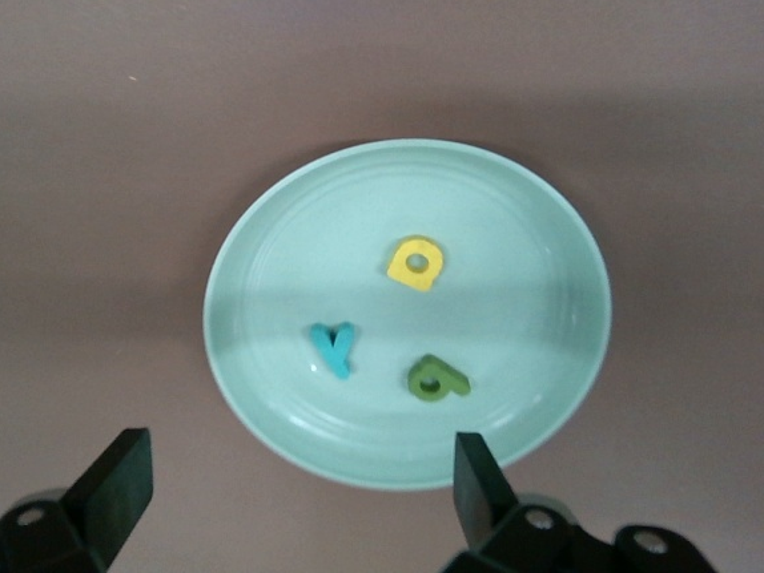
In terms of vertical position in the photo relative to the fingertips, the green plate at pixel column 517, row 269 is further up.
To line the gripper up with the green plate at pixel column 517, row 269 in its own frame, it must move 0.042 m up.
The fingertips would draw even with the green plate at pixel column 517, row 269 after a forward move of 0.099 m.
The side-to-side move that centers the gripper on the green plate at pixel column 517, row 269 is 0.100 m right.
